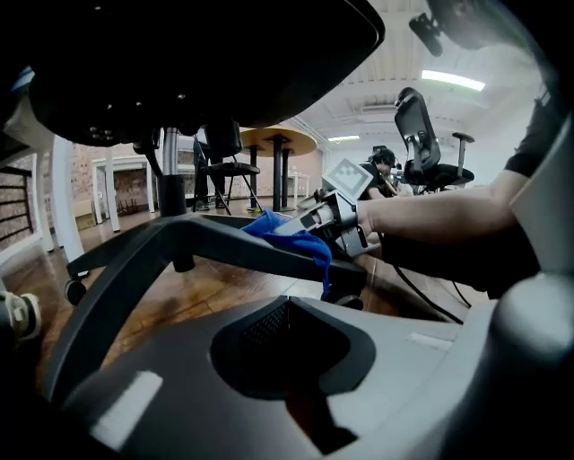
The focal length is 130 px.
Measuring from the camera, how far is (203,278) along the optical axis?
30.2 cm

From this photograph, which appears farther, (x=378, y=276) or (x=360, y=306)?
(x=378, y=276)

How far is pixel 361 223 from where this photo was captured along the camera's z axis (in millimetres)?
218

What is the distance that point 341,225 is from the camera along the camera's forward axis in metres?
0.19

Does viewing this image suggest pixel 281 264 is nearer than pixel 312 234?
Yes

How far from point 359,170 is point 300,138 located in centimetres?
124.8

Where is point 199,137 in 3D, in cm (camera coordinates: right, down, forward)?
(-74.0, -77.7, 88.8)

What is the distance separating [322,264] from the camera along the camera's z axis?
0.18m

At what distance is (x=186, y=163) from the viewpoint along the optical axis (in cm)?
199.7

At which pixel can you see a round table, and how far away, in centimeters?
(273, 138), 117.3 centimeters

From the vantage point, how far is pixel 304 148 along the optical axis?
1433 mm

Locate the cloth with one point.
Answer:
(290, 234)

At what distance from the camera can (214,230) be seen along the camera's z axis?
0.608 ft

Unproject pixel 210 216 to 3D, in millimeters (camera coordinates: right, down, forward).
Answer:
(-180, -29, 290)

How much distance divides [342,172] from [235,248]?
0.20 meters

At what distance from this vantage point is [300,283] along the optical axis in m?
0.31

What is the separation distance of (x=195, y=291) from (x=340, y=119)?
17.929 ft

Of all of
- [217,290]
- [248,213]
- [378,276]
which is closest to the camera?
[217,290]

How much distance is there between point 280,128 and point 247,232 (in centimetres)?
112.9
